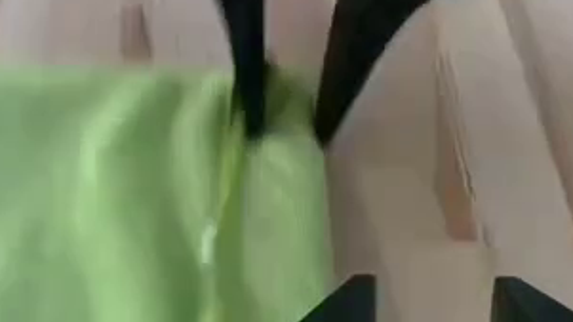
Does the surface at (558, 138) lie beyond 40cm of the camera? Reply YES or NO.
NO
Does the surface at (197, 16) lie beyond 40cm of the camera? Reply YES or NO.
NO
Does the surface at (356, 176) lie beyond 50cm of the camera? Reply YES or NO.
NO
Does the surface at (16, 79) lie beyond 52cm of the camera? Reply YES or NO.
NO
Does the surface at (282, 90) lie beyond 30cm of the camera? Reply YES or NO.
NO
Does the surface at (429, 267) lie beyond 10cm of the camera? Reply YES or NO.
YES
